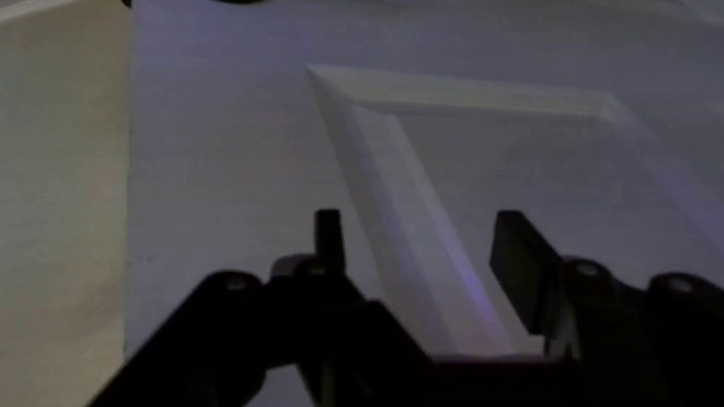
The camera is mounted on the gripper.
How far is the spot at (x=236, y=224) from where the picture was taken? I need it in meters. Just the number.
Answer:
0.237
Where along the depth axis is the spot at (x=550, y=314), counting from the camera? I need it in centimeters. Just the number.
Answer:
13.3
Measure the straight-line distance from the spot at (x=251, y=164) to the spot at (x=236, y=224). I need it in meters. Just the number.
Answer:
0.043
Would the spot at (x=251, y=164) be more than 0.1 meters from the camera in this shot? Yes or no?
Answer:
Yes.
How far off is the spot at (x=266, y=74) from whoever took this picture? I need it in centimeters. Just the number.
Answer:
33.0
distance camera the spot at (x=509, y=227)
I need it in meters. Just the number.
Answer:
0.159
